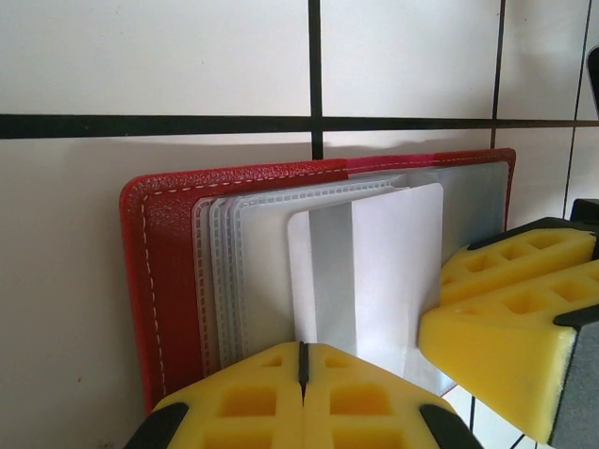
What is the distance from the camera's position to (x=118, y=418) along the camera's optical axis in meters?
0.08

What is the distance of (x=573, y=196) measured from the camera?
235 millimetres

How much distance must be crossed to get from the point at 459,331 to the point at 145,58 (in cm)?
10.6

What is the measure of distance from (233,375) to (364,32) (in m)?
0.10

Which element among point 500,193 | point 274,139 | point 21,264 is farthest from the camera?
point 500,193

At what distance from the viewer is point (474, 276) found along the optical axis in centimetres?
12.5

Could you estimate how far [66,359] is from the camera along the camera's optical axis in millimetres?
71

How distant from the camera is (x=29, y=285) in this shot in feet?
0.21

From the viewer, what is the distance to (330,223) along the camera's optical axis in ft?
0.30

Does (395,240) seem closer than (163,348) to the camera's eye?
No

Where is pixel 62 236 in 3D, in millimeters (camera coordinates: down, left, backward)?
(2, 43, -67)

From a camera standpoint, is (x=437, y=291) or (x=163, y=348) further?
(x=437, y=291)

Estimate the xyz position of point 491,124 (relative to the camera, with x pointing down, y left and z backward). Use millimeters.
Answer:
(-43, -82, -158)

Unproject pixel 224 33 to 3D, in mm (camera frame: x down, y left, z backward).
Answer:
(-41, 16, -80)

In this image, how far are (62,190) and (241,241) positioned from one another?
0.03 metres

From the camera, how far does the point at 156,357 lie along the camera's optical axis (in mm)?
73

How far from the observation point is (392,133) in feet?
0.39

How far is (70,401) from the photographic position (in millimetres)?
72

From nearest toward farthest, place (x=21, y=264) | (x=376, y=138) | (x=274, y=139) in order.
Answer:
1. (x=21, y=264)
2. (x=274, y=139)
3. (x=376, y=138)

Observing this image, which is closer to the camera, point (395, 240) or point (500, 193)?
point (395, 240)

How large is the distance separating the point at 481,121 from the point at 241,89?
11.1 cm

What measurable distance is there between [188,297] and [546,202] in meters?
0.21

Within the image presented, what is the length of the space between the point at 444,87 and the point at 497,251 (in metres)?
0.06
